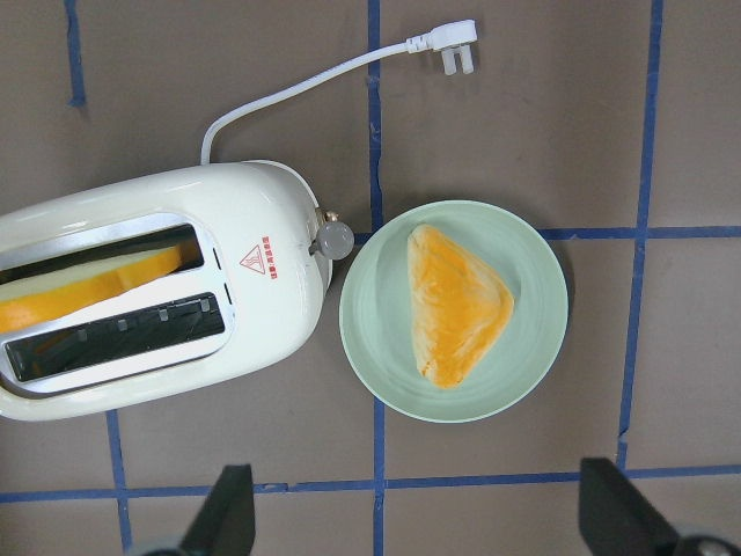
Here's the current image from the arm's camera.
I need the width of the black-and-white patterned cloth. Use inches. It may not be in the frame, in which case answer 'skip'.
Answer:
skip
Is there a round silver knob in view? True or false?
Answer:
True.
